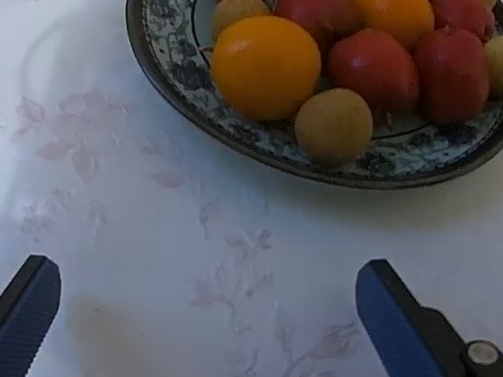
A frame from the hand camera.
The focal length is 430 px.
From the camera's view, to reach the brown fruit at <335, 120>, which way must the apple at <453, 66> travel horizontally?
left
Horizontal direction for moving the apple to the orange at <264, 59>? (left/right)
left
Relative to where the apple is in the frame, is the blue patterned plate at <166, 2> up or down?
up
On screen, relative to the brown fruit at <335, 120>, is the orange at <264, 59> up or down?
up
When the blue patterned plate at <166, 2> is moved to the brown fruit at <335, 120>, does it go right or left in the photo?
right
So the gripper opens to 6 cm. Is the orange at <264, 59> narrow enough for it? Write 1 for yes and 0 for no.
1
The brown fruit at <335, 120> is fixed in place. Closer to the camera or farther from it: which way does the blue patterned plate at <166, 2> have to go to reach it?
closer
